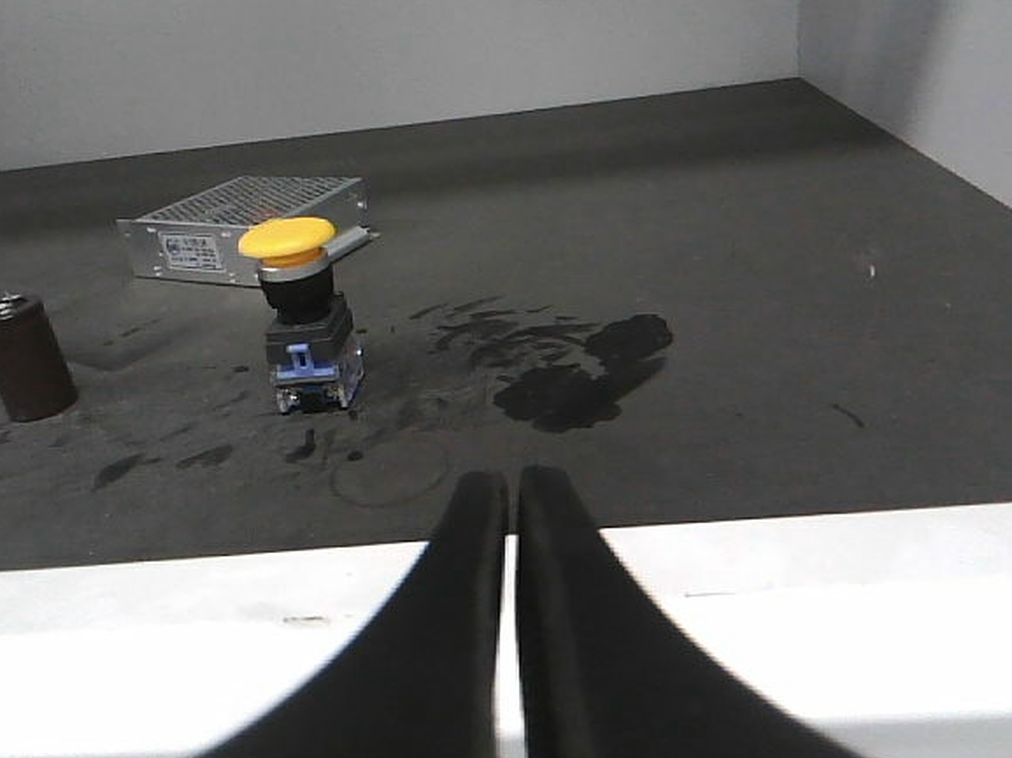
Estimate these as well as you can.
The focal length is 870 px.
Not the length, the width: how wide is the yellow-capped button @ (290, 241)? Report lengths in cm. Leave out the unit. 3.4
Quick one: depth of the yellow-capped button @ (290, 241)? Report lengths in cm. Leave out the unit. 34.1
